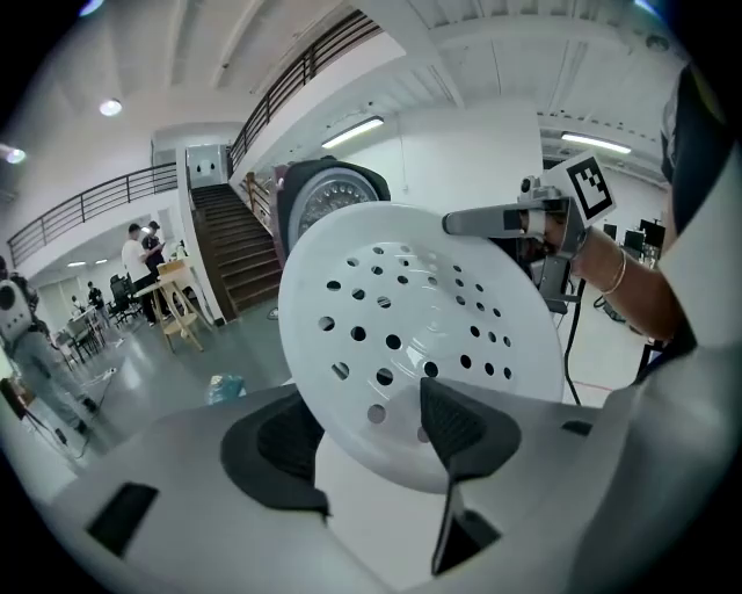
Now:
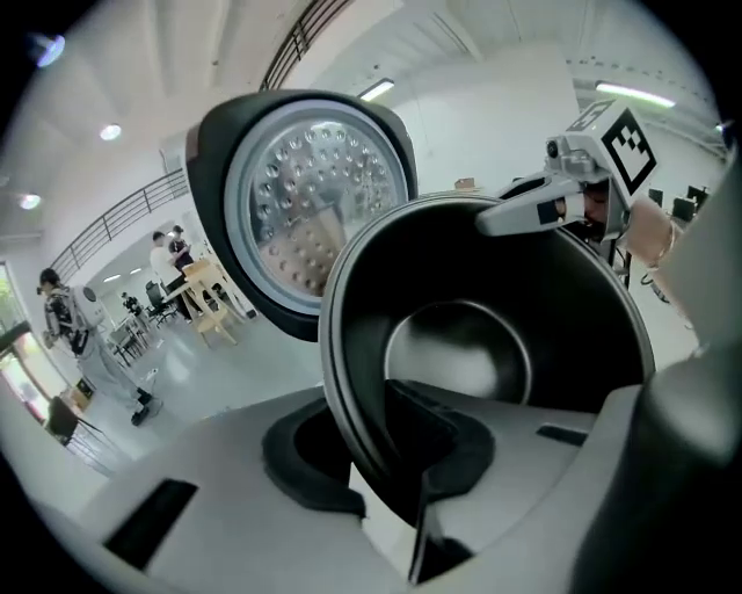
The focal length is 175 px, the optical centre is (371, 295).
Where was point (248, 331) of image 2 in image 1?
[214, 339]
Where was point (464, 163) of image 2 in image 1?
[438, 199]
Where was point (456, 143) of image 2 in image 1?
[429, 183]
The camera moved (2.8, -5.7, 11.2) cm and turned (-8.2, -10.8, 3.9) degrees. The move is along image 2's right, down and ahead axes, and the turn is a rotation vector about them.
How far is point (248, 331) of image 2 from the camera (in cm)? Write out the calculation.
Same point in image 1: (214, 339)
Lens distortion: too large to triangulate
Estimated depth ≈ 166.4 cm
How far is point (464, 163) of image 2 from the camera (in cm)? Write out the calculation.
Same point in image 1: (438, 199)
Lens distortion: too large to triangulate
Estimated depth ≈ 178.9 cm
